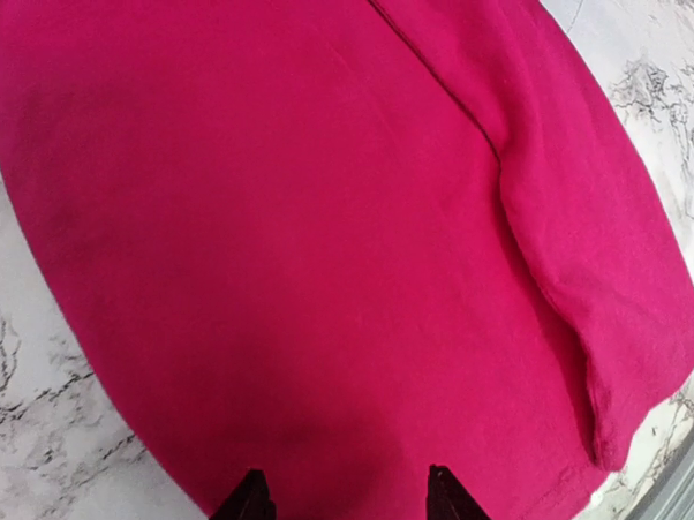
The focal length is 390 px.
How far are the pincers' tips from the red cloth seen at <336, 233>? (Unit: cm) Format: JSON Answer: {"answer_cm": 6.9}
